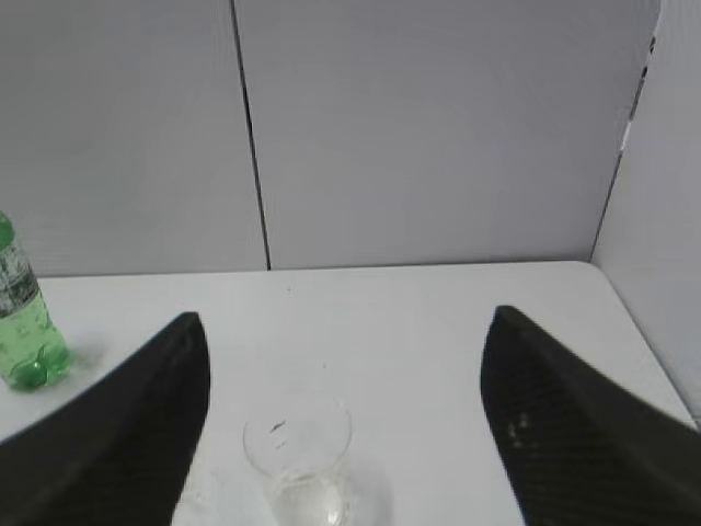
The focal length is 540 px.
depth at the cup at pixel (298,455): 43.7 cm
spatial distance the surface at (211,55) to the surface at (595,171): 42.5 cm
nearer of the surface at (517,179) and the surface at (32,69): the surface at (32,69)
